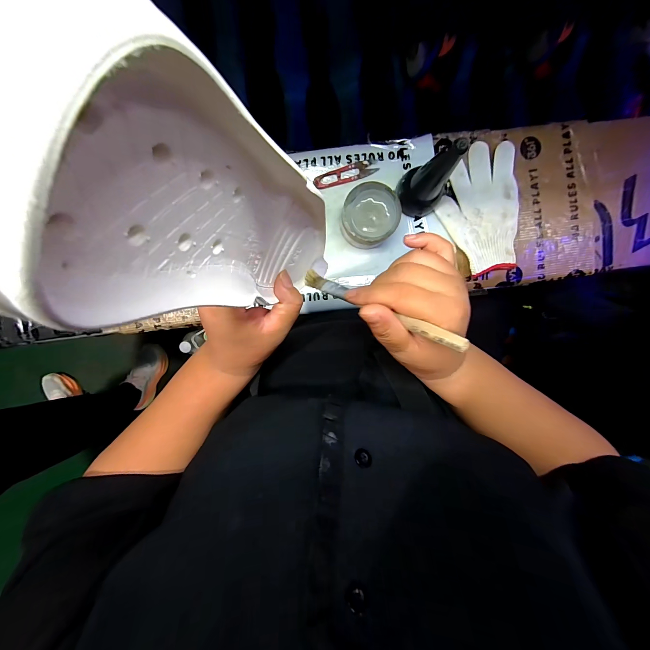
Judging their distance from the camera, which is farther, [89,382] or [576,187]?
[89,382]

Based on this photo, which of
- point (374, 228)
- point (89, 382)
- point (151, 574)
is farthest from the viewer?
point (89, 382)

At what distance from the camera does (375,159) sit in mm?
425

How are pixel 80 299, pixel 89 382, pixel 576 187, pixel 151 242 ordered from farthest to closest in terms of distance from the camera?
pixel 89 382 → pixel 576 187 → pixel 151 242 → pixel 80 299

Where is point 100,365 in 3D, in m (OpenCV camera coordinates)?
(-0.913, 0.163, 1.111)

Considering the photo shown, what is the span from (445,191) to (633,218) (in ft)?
1.082

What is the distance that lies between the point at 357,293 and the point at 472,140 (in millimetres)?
401

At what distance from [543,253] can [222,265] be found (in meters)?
0.542

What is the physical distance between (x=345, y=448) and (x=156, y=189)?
0.571ft

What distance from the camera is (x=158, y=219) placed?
85 mm

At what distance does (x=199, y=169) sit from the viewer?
3.51 inches

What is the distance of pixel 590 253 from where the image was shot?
18.22 inches

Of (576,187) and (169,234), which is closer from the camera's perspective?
(169,234)

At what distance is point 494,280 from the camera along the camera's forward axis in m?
0.460

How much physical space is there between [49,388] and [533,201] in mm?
1596

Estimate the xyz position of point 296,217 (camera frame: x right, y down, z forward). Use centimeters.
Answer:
(-2.0, -7.8, 19.8)

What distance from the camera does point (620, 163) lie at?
452mm

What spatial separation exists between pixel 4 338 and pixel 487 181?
0.811 meters

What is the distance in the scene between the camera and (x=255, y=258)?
0.171m

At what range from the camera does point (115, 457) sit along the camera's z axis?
0.872 ft

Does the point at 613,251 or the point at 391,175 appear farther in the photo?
the point at 613,251

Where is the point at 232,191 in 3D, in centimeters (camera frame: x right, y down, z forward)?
(-3.7, -5.3, 10.9)

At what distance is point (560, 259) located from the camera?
0.466 metres
